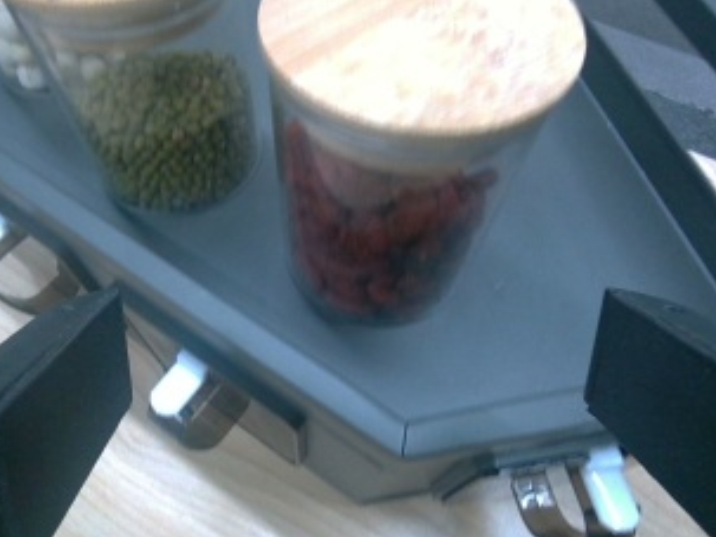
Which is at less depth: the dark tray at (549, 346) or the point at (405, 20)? the point at (405, 20)
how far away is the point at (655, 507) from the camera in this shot 25.2 centimeters
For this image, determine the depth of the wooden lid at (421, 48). 10.7 centimeters
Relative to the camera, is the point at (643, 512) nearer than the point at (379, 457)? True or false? false
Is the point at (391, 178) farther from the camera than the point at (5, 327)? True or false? false
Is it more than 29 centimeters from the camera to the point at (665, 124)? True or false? false
